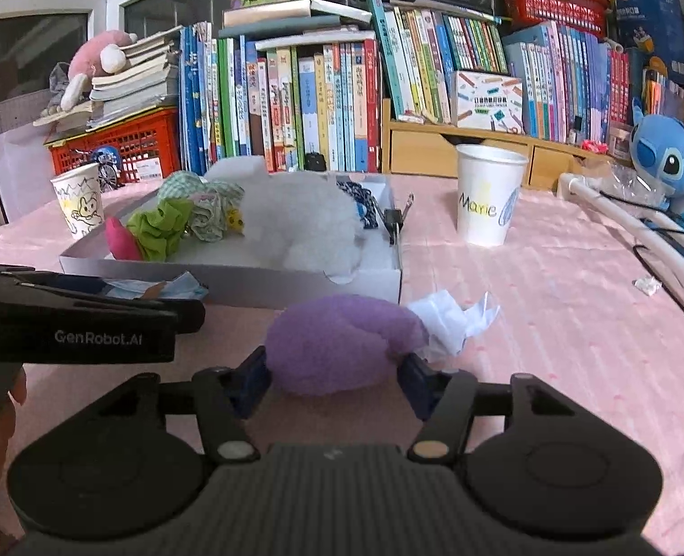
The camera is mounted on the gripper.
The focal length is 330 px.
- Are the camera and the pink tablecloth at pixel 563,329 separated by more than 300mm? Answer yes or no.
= no
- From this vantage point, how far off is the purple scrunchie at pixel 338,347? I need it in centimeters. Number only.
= 12.3
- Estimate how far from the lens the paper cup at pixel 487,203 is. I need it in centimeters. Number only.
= 28.9
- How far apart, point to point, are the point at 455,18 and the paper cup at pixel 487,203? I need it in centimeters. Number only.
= 41.6
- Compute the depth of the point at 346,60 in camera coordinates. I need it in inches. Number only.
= 18.7
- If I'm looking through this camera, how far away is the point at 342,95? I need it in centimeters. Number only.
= 51.0
